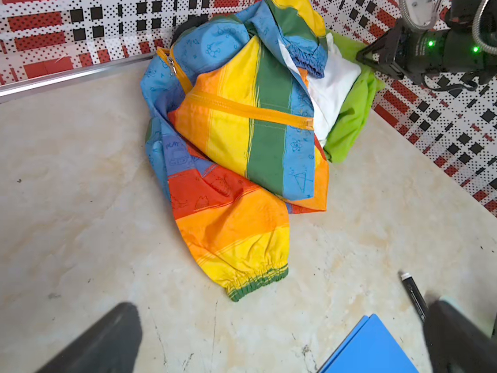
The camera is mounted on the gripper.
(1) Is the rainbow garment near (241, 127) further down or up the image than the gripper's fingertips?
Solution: Up.
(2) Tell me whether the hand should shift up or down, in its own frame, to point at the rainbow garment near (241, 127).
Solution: Down.
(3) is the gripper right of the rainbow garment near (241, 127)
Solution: Yes.
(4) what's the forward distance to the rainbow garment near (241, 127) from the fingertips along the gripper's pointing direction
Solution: 12.7 inches.
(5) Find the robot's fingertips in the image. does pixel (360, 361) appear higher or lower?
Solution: Lower.
